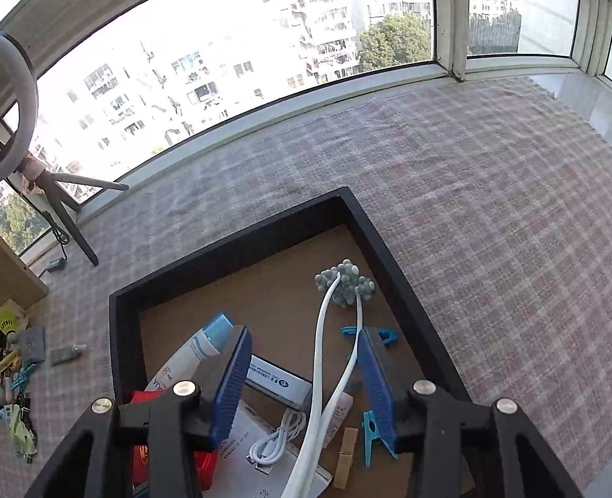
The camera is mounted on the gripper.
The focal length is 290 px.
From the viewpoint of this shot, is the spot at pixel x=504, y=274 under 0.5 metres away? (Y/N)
Y
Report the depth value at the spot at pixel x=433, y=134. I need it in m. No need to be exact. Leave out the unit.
0.40
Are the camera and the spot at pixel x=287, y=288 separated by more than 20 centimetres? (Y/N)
Y
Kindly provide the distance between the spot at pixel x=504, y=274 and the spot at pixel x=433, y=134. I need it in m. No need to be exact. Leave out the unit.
0.25
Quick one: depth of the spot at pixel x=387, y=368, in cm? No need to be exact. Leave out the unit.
9
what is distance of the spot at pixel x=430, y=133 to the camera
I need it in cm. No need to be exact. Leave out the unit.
40
